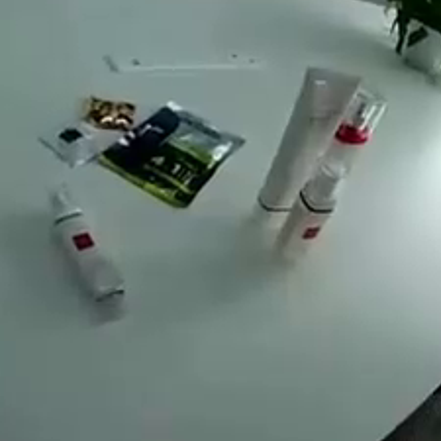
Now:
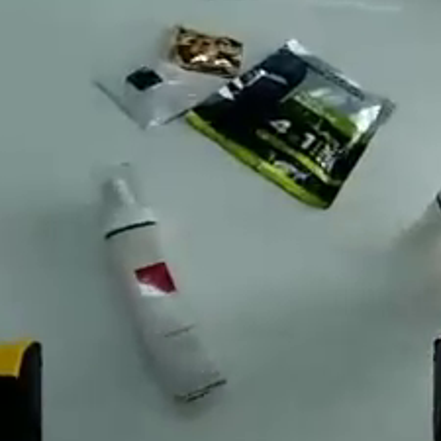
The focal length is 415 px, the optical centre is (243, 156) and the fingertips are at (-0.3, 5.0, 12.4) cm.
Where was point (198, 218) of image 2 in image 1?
[107, 218]
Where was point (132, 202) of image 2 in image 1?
[68, 204]
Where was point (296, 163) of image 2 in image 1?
[168, 182]
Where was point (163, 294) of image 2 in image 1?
[89, 250]
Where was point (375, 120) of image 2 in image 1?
[227, 151]
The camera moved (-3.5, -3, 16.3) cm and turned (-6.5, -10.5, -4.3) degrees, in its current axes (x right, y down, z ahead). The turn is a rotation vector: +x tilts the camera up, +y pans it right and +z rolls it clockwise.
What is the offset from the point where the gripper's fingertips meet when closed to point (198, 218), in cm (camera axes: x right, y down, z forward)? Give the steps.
Match in image 1: (107, 218)
Lens distortion: small
Corrected for the turn = (107, 218) rotated by (6.5, 10.5, 4.3) degrees = (186, 162)
Disparity in y = 162 - 218 = -56 px
Pixels from centre = 162 - 156 = 6 px
Depth = (focal length · move down - pixels from centre · move ahead) / disparity = (415 · (-3) - 6 · 16.3) / (-56) = (-1245 - 97.8) / (-56) = -1342.8 / (-56) = 24.0 cm
Right of the camera = (x - centre x) · depth / focal length = (198 - 243) · 24.0 / 415 = -2.6 cm
Down from the camera = (y - centre y) · depth / focal length = (218 - 156) · 24.0 / 415 = 3.6 cm
Offset = (right, down, depth) - fingertips = (-2.6, 3.6, 24.0) - (-0.3, 5.0, 12.4) = (-2.3, -1.4, 11.6) cm
Between the fingers? no
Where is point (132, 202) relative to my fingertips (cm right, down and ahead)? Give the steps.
Match in image 1: (68, 204)
Lens distortion: large, but it has little effect on this depth
Corrected for the turn = (68, 204) rotated by (6.5, 10.5, 4.3) degrees = (151, 146)
Disparity in y = 146 - 202 = -56 px
Pixels from centre = 146 - 156 = -10 px
Depth = (focal length · move down - pixels from centre · move ahead) / disparity = (415 · (-3) - (-10) · 16.3) / (-56) = (-1245 - (-163)) / (-56) = -1082 / (-56) = 19.3 cm
Right of the camera ≈ -5.3 cm
Down from the camera ≈ 2.2 cm
Offset = (right, down, depth) - fingertips = (-5.3, 2.2, 19.3) - (-0.3, 5.0, 12.4) = (-5.0, -2.8, 6.9) cm
Between the fingers? no
